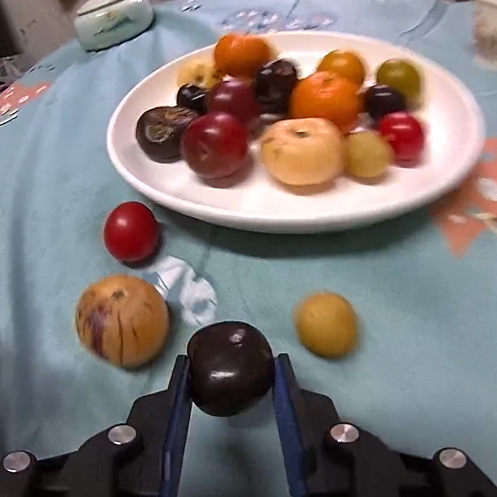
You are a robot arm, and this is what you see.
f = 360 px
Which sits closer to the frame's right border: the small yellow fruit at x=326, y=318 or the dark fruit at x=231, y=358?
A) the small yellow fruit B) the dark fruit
A

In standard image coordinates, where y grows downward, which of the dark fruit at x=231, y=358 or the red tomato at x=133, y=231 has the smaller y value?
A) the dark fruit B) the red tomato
B

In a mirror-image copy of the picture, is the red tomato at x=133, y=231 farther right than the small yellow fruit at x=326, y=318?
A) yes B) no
A

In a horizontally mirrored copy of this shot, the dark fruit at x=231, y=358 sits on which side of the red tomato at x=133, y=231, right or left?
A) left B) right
A

